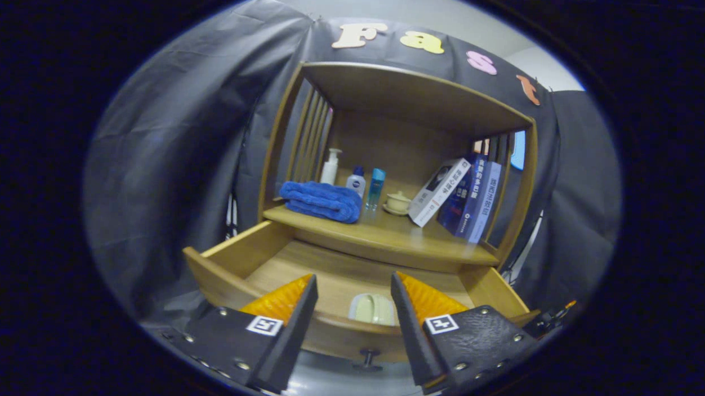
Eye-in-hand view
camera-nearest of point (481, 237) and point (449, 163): point (481, 237)
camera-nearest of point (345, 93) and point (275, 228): point (275, 228)
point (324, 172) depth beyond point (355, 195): 13.0 centimetres
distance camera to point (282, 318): 7.3 centimetres
